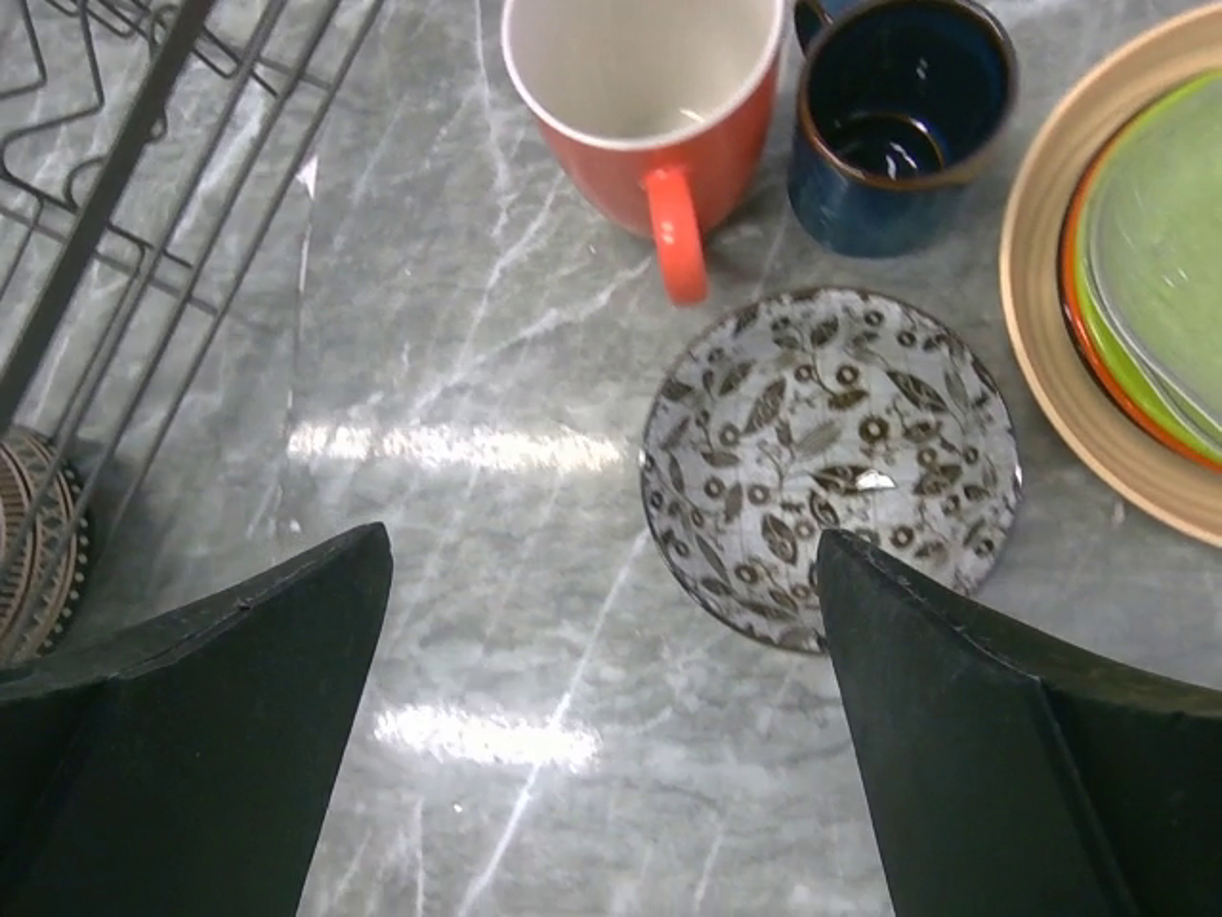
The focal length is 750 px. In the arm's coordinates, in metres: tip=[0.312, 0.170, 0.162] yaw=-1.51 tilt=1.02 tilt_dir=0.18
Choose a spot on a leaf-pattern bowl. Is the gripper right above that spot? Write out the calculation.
Leaf-pattern bowl: pixel (825, 409)
Where the gripper would land: (665, 549)
Error right in the image ≈ 0.054 m
Error up in the image ≈ 0.052 m
Image right, in the arm's axes = (cos(yaw), sin(yaw)) = (cos(-1.51), sin(-1.51)) = (0.061, -0.998)
Image up, in the arm's axes = (-sin(yaw), cos(yaw)) = (0.998, 0.061)
Move = error right * image right + error up * image up = 0.054 * (0.061, -0.998) + 0.052 * (0.998, 0.061) = (0.055, -0.051) m
Target = tip + move = (0.312, 0.170) + (0.055, -0.051) = (0.367, 0.119) m
Length of the move = sqrt(0.055^2 + (-0.051)^2) = 0.075 m
Lined up (within 0.02 m)? 0.075 >= 0.02, so no
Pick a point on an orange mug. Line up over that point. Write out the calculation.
Orange mug: pixel (652, 94)
Where the gripper would land: (665, 549)
Error right in the image ≈ -0.010 m
Error up in the image ≈ 0.184 m
Image right, in the arm's axes = (cos(yaw), sin(yaw)) = (cos(-1.51), sin(-1.51)) = (0.061, -0.998)
Image up, in the arm's axes = (-sin(yaw), cos(yaw)) = (0.998, 0.061)
Move = error right * image right + error up * image up = -0.010 * (0.061, -0.998) + 0.184 * (0.998, 0.061) = (0.183, 0.021) m
Target = tip + move = (0.312, 0.170) + (0.183, 0.021) = (0.495, 0.191) m
Length of the move = sqrt(0.183^2 + 0.021^2) = 0.184 m
Lined up before moving (within 0.02 m)? 0.184 >= 0.02, so no
